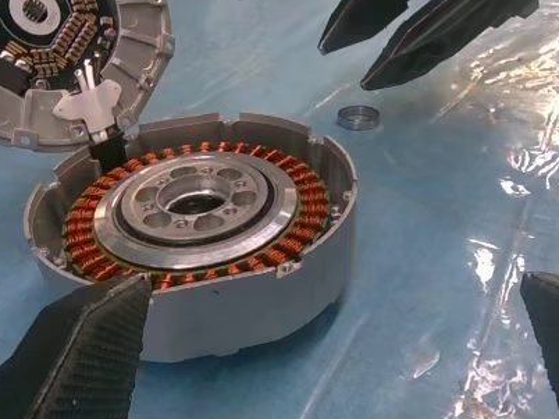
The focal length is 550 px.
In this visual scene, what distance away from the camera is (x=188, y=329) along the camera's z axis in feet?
0.43

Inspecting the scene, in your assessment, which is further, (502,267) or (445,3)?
(445,3)

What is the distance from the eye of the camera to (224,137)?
190 mm

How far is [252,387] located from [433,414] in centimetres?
4.6

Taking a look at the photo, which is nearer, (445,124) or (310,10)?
(445,124)

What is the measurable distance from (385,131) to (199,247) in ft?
0.48

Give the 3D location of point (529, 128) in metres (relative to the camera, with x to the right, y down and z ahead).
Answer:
(0.115, -0.037, 0.256)

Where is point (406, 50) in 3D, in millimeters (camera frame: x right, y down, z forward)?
(54, -68, 239)

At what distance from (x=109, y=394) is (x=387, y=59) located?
205mm

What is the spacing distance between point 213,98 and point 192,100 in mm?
11

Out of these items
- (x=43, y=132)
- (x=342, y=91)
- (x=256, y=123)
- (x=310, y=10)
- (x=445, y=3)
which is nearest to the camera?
(x=43, y=132)

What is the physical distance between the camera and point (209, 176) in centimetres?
16.4

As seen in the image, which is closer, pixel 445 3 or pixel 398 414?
pixel 398 414

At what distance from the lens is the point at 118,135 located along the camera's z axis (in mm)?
170

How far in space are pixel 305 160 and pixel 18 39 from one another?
93 millimetres

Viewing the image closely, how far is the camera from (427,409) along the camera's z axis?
13.6cm

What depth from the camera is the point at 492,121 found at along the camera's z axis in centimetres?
26.3

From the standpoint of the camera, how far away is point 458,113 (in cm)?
27.1

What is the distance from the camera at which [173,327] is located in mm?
132

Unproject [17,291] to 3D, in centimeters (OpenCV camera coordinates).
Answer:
(-8.5, 2.7, 17.6)

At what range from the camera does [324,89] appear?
0.30m

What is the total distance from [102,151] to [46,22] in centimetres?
4.0

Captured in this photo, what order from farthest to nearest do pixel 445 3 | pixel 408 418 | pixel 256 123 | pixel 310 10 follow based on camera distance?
pixel 310 10
pixel 445 3
pixel 256 123
pixel 408 418
